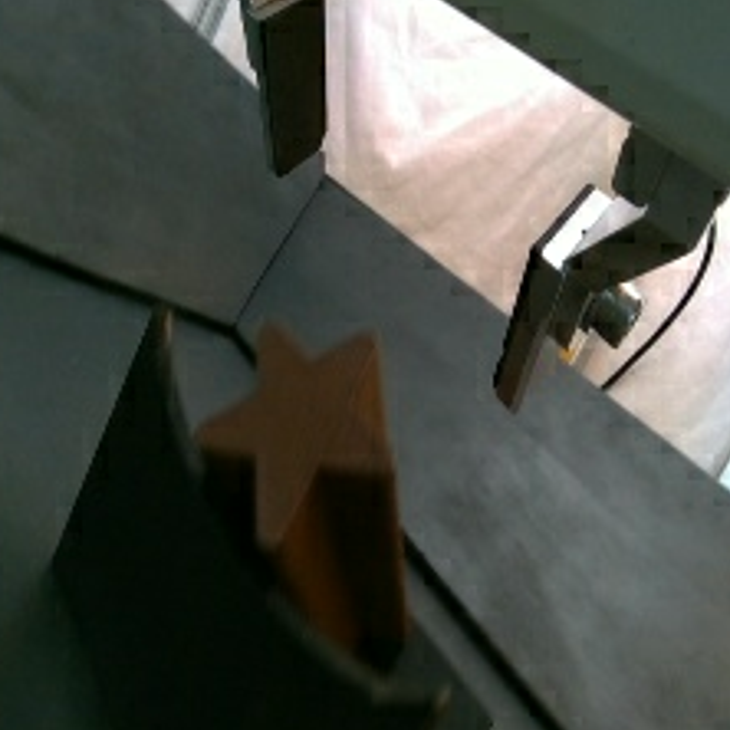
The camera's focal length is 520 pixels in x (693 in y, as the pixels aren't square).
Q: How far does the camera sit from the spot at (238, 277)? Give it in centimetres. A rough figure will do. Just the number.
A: 47
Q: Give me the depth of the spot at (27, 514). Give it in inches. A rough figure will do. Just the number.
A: 7
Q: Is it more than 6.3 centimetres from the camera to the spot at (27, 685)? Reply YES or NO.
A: YES
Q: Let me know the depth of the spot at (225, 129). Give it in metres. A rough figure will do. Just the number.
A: 0.48
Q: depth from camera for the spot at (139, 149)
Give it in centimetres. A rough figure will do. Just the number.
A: 40
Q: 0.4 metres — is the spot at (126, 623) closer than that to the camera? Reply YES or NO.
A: YES
